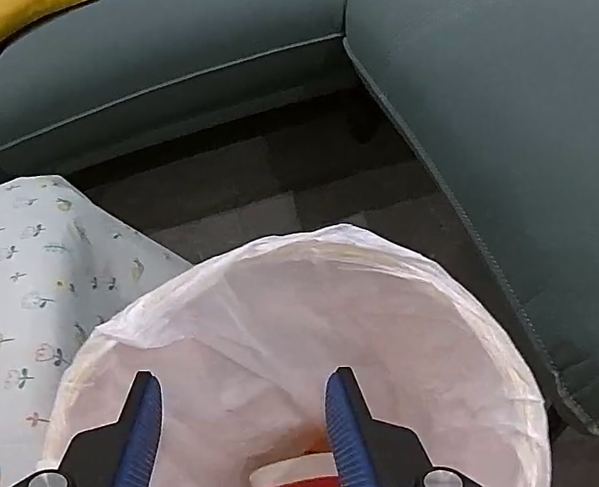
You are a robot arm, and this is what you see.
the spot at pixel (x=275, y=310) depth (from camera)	32.5 centimetres
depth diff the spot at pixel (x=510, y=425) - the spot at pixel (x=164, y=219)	-82.9 centimetres
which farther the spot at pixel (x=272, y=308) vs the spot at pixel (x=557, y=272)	the spot at pixel (x=557, y=272)
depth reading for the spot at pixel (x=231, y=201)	105.9 centimetres
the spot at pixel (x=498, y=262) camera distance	48.0 centimetres
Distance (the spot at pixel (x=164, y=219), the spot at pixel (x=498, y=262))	74.9 centimetres
